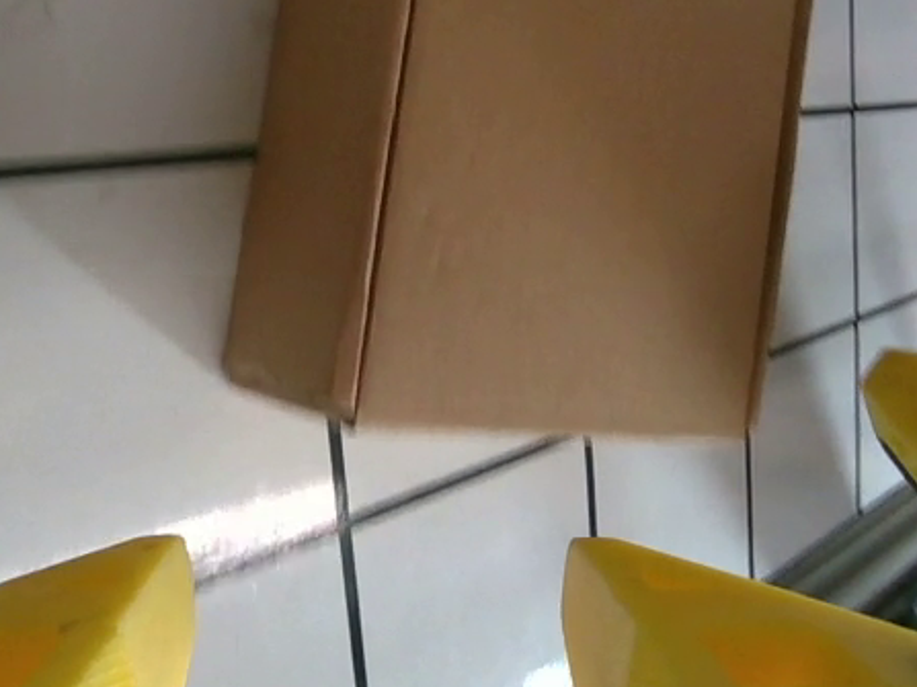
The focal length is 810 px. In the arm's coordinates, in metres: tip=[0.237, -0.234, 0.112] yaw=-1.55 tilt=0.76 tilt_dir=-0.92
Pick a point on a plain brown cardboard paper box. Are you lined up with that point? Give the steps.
Plain brown cardboard paper box: at (515, 224)
Going straight down, the gripper lands at: (83, 422)
Gap right in the image ≈ 0.078 m
Gap up in the image ≈ 0.043 m
Image right, in the arm's axes = (cos(yaw), sin(yaw)) = (cos(-1.55), sin(-1.55)) = (0.021, -1.000)
Image up, in the arm's axes = (-sin(yaw), cos(yaw)) = (1.000, 0.021)
Move = gap right × image right + gap up × image up = 0.078 × (0.021, -1.000) + 0.043 × (1.000, 0.021) = (0.045, -0.077) m
New position = tip + move = (0.237, -0.234) + (0.045, -0.077) = (0.282, -0.311) m
Distance to move = √(0.045² + (-0.077)²) = 0.089 m
Lined up (within 0.02 m)? 0.089 ≥ 0.02, so no
